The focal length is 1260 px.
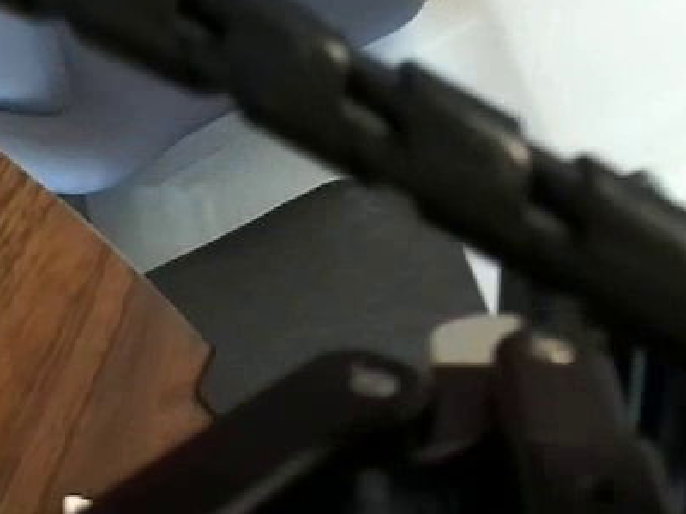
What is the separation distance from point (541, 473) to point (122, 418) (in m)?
0.31

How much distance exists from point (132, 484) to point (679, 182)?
1615 mm

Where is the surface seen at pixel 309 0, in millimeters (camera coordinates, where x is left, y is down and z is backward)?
(45, -346, -1674)

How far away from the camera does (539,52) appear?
174.2cm

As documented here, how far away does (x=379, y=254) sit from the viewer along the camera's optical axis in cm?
147.1

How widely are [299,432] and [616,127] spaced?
1630mm

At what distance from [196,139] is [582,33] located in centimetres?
60.4

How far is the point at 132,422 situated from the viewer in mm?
406

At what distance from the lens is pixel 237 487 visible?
10.6 centimetres

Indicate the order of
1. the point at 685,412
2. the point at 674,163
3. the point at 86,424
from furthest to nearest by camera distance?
the point at 674,163
the point at 86,424
the point at 685,412

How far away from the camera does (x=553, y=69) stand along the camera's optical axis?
1730mm

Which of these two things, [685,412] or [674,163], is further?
[674,163]

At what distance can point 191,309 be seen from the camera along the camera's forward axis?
1.54 meters

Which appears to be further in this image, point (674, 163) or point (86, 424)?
point (674, 163)

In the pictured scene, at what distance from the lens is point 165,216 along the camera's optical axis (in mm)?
2040

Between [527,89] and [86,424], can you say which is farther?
[527,89]

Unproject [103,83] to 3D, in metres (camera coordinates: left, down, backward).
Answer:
(0.321, -0.234, -1.674)

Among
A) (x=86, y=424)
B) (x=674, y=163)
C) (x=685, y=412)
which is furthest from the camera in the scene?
(x=674, y=163)

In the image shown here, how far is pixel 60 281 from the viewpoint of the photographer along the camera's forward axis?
401 millimetres

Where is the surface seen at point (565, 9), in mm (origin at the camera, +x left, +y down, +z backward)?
(-309, -346, -1729)

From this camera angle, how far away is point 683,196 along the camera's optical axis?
1.65m

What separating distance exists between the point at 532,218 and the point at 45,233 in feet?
1.05

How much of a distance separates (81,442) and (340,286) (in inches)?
42.90
